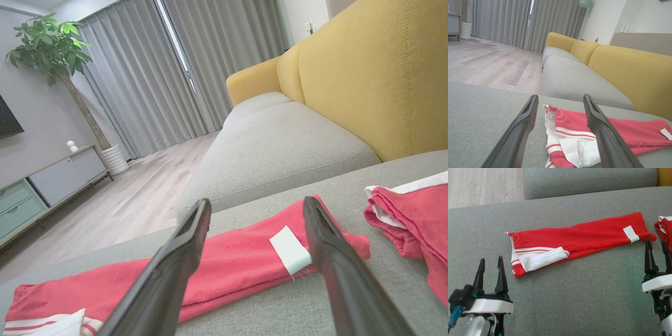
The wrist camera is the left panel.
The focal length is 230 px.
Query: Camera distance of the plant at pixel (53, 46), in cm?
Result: 284.0
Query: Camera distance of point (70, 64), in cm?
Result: 291.8
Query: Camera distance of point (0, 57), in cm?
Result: 263.1
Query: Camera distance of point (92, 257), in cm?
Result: 47.0
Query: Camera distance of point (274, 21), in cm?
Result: 316.6
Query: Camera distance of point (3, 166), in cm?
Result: 229.5
